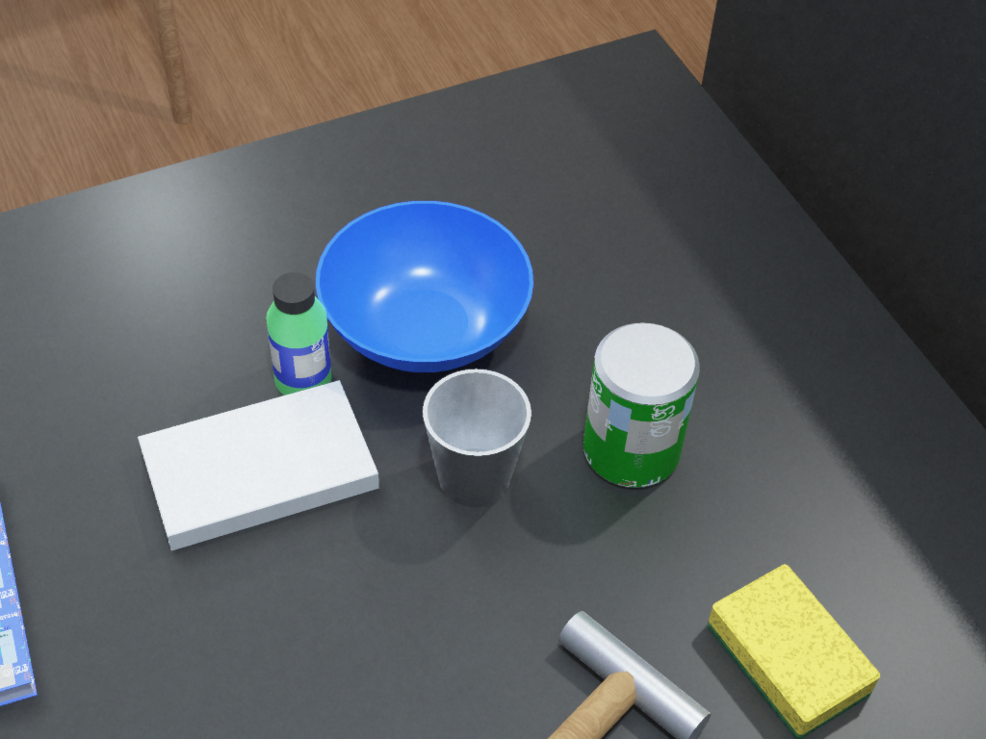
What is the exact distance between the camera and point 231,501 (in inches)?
41.50

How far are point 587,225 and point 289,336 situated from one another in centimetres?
31.3

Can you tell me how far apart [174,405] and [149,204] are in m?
0.22

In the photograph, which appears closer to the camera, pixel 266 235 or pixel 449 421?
pixel 449 421

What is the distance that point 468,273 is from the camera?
3.965 feet

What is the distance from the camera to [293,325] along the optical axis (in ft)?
3.53

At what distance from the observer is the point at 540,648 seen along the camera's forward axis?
101.2 cm

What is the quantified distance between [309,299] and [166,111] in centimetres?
126.1

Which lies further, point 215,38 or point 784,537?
point 215,38

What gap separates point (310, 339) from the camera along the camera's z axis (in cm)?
108.7

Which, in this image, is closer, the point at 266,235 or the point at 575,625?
the point at 575,625

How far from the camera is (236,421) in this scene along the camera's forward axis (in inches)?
43.25

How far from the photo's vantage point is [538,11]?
240.7 centimetres

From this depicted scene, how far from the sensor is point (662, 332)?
104.9 cm

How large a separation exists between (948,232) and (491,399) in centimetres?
43.8

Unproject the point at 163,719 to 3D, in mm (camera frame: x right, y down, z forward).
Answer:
(-217, 231, 970)

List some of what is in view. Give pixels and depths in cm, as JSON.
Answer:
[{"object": "box", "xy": [257, 464], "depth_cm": 107.5}, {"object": "bowl", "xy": [424, 285], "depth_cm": 121.1}]

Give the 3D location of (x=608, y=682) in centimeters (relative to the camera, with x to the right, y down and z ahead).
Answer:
(7.6, 20.7, 97.1)
